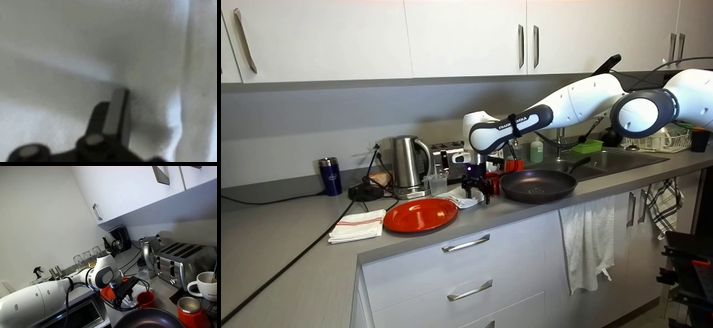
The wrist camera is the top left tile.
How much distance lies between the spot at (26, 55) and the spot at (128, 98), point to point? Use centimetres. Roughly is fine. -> 4 centimetres
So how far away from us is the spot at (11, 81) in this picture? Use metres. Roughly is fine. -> 0.16 metres
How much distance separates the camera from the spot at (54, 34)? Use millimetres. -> 146 millimetres
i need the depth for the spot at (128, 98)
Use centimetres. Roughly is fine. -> 15 centimetres
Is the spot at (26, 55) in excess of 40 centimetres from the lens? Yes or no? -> No
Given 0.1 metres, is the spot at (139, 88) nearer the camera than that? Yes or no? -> No
